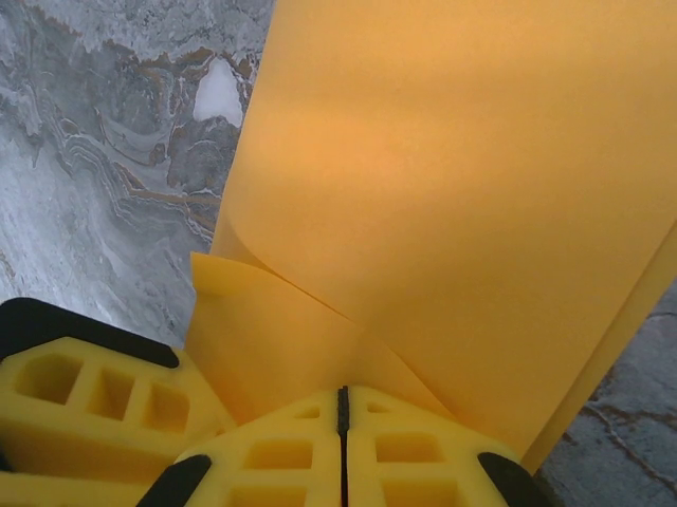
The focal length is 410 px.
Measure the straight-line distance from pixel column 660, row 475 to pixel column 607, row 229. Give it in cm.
My estimate is 3.9 cm.

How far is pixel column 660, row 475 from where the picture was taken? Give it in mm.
Maybe 64 mm.

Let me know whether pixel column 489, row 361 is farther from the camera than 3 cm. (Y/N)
Y

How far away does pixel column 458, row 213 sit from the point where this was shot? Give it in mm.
About 78 mm from the camera.

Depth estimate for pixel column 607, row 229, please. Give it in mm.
64 mm, roughly.

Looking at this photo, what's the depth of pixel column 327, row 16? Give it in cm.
About 9.1 cm from the camera.

